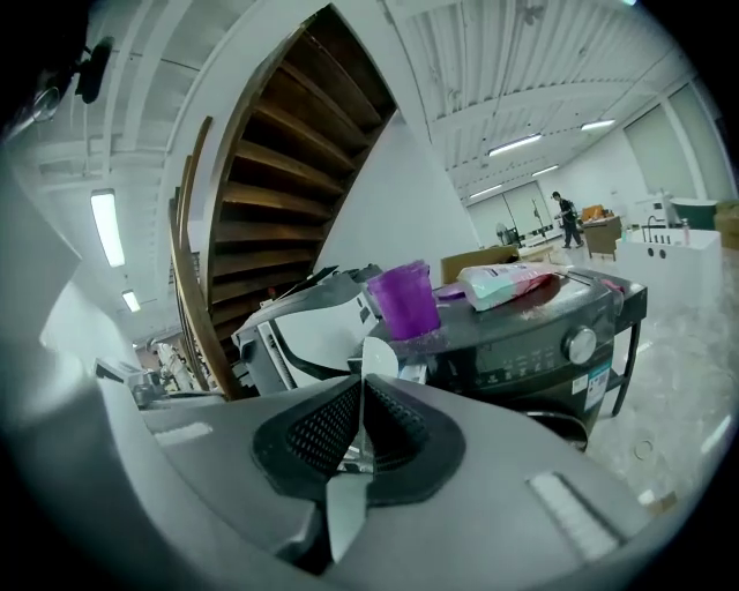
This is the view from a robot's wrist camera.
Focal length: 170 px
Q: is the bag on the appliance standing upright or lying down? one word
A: Lying
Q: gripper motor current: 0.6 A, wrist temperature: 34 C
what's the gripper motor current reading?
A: 0.6 A
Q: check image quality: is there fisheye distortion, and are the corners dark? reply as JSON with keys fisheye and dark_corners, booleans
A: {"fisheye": true, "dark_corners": true}
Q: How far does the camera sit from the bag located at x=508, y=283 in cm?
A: Approximately 32.7 cm.
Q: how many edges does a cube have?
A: A cube has 12 edges.
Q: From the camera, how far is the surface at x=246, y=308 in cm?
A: Its depth is about 160.4 cm.
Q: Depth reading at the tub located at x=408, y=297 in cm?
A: Estimated at 38.8 cm.
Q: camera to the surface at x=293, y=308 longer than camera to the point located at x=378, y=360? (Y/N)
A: Y
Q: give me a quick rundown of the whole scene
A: Wide fisheye view of a big white room with a dark wooden staircase rising on the left. In front of the gripper is a dark appliance with a round knob, with a purple container and a pink and white bag on top. A person in dark clothes is in the background on the right.
